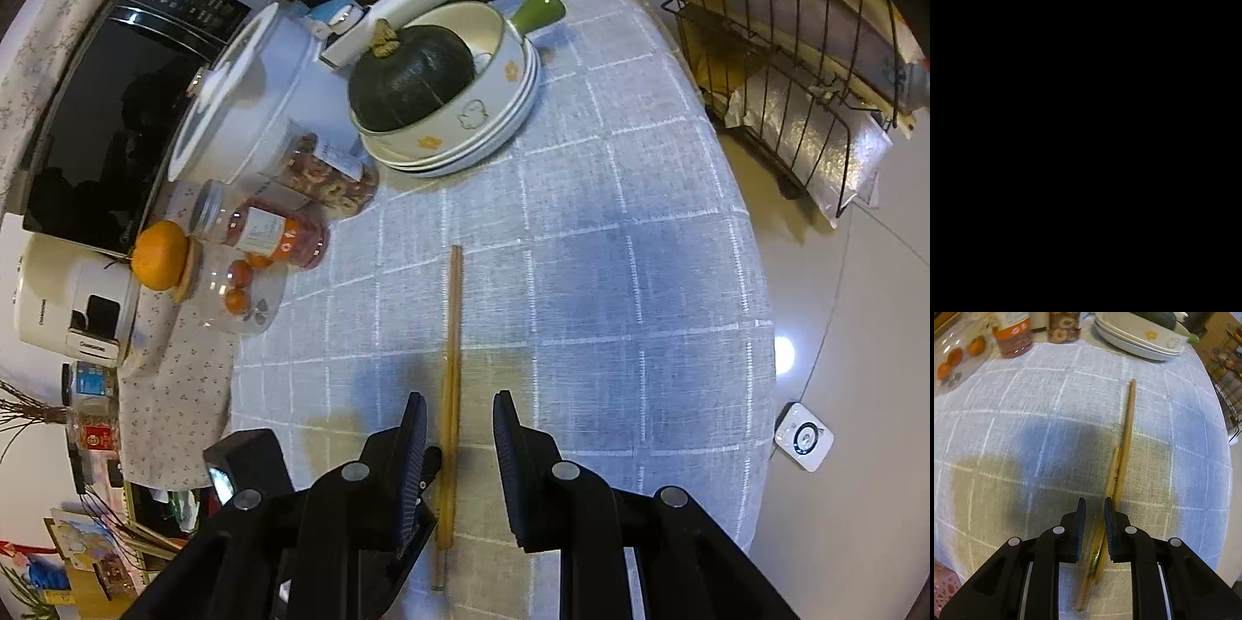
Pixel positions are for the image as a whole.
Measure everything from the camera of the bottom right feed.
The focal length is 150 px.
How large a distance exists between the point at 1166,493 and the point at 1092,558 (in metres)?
0.102

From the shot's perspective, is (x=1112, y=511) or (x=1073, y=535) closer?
(x=1073, y=535)

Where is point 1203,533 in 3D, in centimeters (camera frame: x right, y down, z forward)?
(15.2, 9.0, 13.3)

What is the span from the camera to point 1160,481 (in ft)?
0.459

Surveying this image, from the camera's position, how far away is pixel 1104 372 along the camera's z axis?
6.38 inches

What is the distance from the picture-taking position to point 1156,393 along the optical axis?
165mm

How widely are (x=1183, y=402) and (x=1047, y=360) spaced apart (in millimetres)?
207

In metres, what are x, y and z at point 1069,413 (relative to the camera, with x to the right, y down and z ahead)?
(-0.020, -0.055, 0.144)

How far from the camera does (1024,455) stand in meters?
0.131

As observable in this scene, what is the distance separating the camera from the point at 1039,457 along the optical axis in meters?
0.132

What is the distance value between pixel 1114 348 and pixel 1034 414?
0.174m

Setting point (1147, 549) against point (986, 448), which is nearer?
point (1147, 549)

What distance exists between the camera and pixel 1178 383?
177 mm

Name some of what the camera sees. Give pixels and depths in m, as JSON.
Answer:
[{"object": "checked tablecloth", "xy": [1002, 430], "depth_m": 0.133}]

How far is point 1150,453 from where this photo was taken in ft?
0.475

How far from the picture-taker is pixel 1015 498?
0.400 ft

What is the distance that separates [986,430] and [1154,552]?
0.600ft

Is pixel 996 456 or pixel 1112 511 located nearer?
pixel 1112 511
